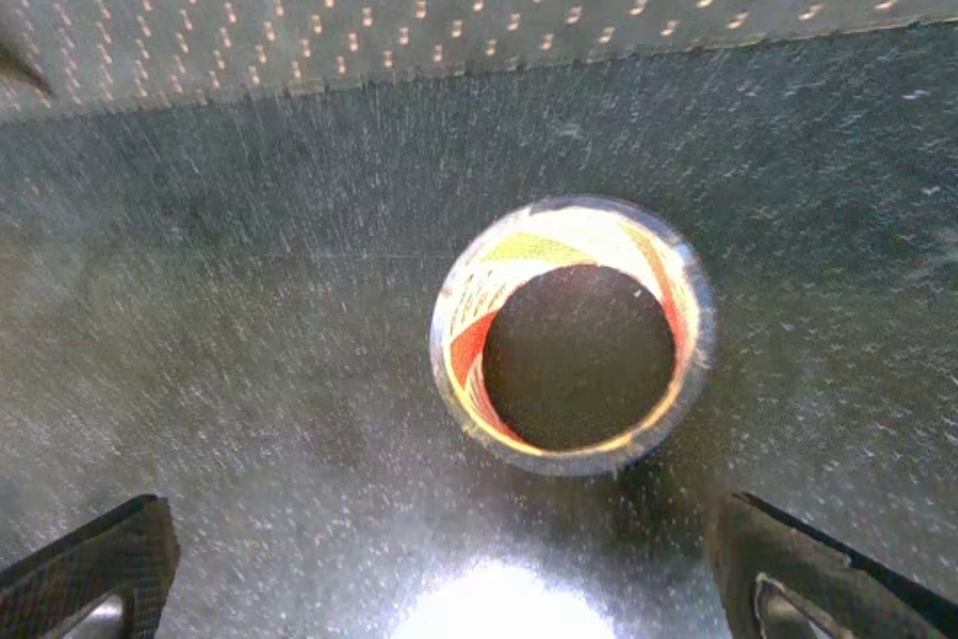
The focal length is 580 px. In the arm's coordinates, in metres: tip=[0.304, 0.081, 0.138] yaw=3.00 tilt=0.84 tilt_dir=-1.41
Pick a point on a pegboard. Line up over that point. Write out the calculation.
Pegboard: at (128, 54)
Spot straight below the gripper: (552, 506)
Error right in the picture ≈ -0.214 m
Error up in the picture ≈ 0.226 m
Picture right, in the arm's axes = (cos(yaw), sin(yaw)) = (cos(3.00), sin(3.00)) = (-0.990, 0.141)
Picture up, in the arm's axes = (-sin(yaw), cos(yaw)) = (-0.141, -0.990)
Move = error right × picture right + error up × picture up = -0.214 × (-0.990, 0.141) + 0.226 × (-0.141, -0.990) = (0.180, -0.254) m
Goal = tip + move = (0.304, 0.081) + (0.180, -0.254) = (0.484, -0.173) m
Distance to move = √(0.180² + (-0.254)²) = 0.311 m
Lined up before the move (within 0.02 m)? 0.311 ≥ 0.02, so no
